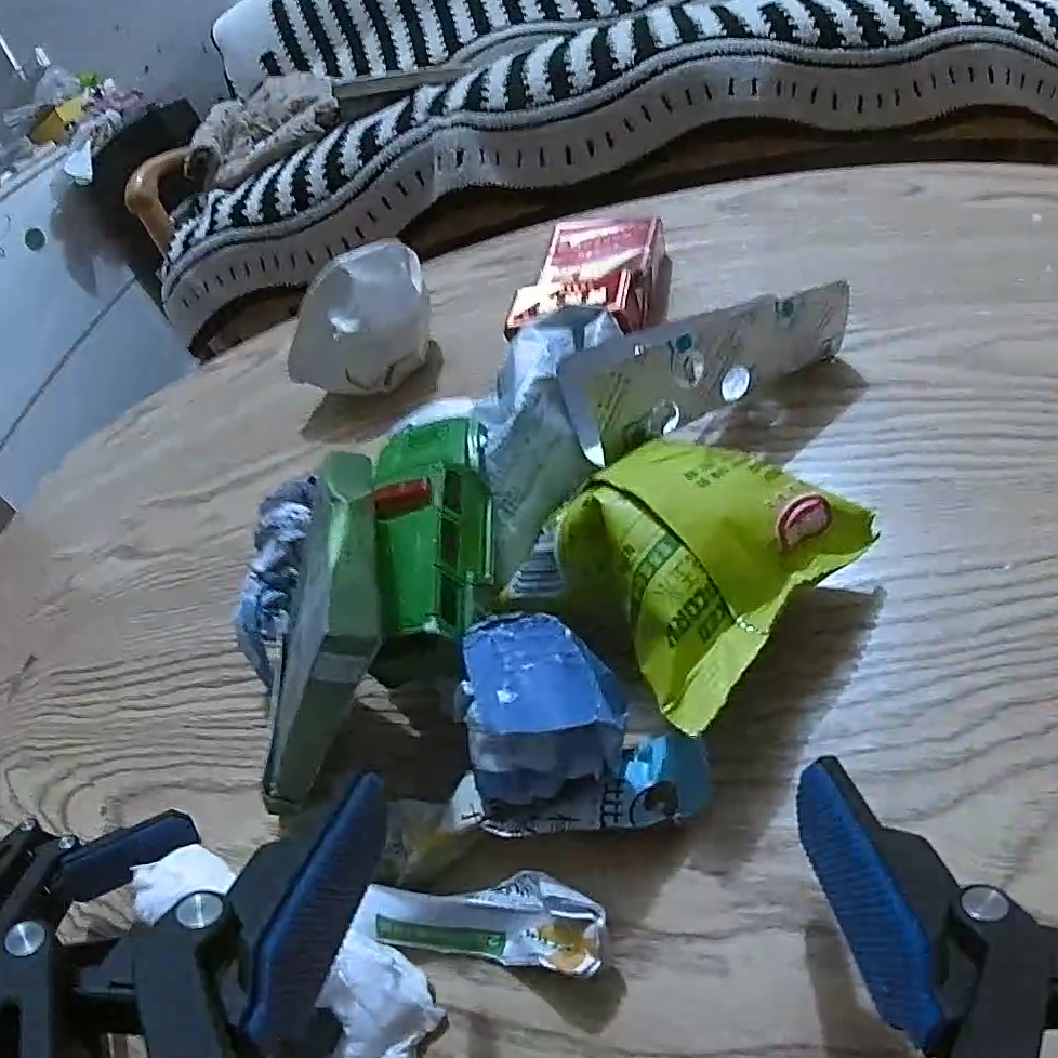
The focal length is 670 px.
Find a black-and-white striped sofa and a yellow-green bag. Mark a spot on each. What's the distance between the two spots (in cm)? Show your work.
Black-and-white striped sofa: pixel (646, 61), depth ≈ 67.2 cm
Yellow-green bag: pixel (700, 558), depth ≈ 14.2 cm
Offset across the image ≈ 72.8 cm
Depth offset = 67.2 - 14.2 = 53.0 cm
Straight-line distance = √(offset across the image² + depth offset²) = √(72.8² + 53.0²) = 90.0 cm
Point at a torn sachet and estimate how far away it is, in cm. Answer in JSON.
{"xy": [484, 931], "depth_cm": 14.8}
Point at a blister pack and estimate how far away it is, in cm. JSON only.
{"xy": [700, 364], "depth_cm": 19.2}
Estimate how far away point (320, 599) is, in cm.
13.2
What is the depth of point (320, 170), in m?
0.81
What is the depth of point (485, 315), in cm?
32.9
